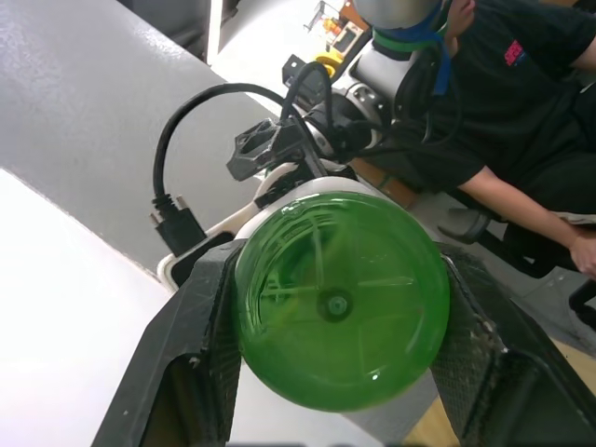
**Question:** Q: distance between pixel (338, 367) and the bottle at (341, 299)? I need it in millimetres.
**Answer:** About 14 mm.

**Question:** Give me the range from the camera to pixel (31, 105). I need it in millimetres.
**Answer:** It's 774 mm away.

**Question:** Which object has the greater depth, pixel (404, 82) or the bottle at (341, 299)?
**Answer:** Pixel (404, 82), by depth.

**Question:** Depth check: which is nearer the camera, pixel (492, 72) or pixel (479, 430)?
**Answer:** Pretty sure it's pixel (479, 430).

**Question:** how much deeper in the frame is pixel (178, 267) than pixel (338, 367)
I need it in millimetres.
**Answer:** That's about 119 mm.

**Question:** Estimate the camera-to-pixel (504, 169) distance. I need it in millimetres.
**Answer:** Roughly 940 mm.

